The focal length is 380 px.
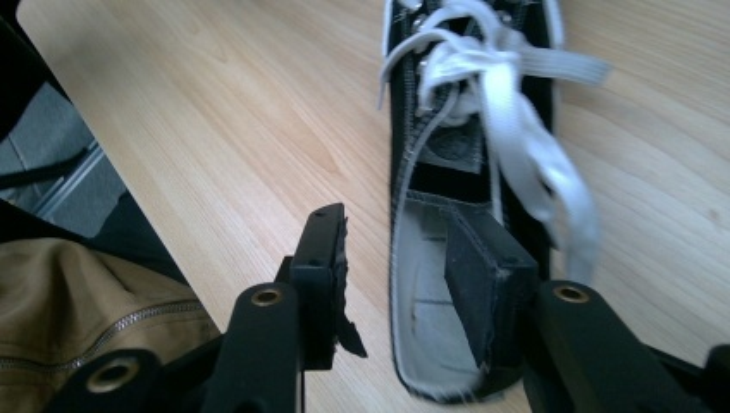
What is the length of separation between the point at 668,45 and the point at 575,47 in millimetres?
41

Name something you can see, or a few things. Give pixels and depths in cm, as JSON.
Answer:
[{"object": "tan jacket", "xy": [76, 302], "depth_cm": 29.5}]

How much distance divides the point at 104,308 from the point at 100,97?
185mm

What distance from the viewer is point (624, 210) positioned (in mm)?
173

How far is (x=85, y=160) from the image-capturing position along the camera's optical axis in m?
1.227

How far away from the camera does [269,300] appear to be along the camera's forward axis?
67mm

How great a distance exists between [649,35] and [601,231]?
10.6cm

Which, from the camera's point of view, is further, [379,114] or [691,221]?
[379,114]

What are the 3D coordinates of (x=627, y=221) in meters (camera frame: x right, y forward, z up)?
(0.122, 0.172, -0.007)

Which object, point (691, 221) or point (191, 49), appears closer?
point (691, 221)

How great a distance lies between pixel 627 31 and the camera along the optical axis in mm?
193

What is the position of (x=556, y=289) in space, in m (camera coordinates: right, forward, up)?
(0.036, 0.069, -0.016)

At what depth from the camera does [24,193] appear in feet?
4.225

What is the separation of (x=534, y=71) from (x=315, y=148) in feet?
0.442

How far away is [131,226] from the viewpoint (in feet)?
1.351

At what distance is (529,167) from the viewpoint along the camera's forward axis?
117 millimetres

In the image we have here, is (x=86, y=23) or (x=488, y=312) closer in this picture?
(x=488, y=312)

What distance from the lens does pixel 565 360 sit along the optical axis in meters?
0.057
